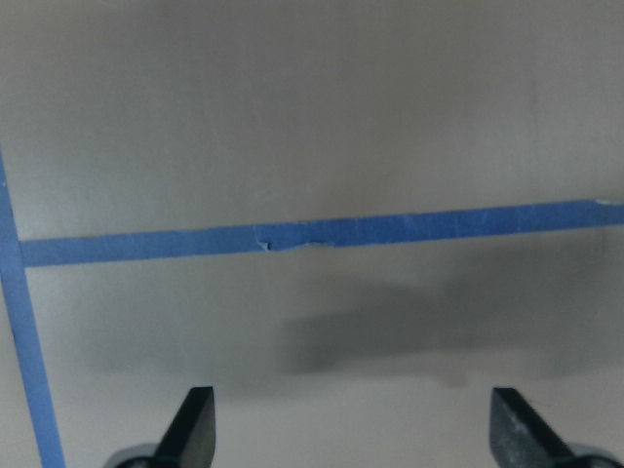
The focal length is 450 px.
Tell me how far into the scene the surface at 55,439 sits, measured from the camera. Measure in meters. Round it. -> The depth is 0.19 m.
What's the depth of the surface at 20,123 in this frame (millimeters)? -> Roughly 164 mm from the viewpoint.
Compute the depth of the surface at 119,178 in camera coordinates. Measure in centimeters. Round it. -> Depth: 17 cm.
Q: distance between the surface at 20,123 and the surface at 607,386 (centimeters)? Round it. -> ~24 cm
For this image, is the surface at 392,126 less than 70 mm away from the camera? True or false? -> false
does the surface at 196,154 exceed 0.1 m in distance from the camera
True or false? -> true
